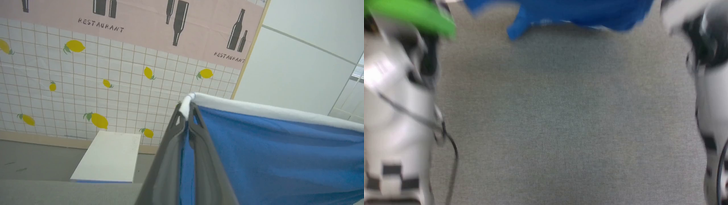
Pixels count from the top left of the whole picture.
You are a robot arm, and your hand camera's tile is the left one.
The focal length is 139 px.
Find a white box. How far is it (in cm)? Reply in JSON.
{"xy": [110, 156], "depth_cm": 60.2}
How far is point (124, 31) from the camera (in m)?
0.568
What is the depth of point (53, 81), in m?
0.597
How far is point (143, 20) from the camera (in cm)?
56.5
